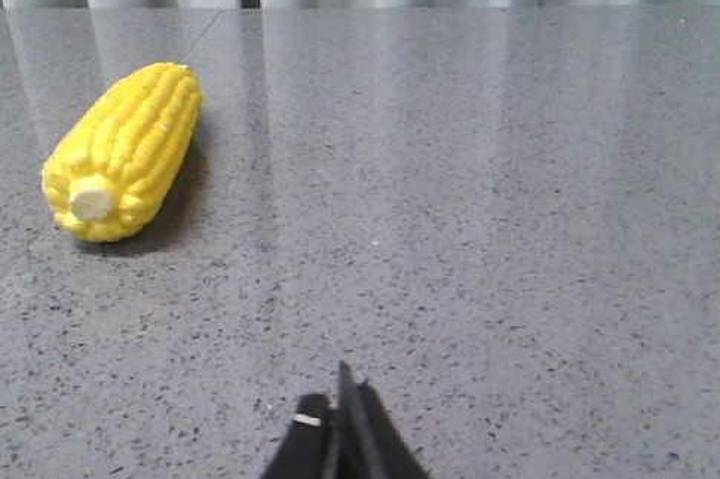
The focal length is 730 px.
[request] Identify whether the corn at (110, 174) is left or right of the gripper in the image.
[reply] Should be left.
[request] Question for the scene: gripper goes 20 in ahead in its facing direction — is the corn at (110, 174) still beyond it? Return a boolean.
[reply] False
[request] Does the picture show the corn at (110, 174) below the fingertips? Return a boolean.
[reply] False.
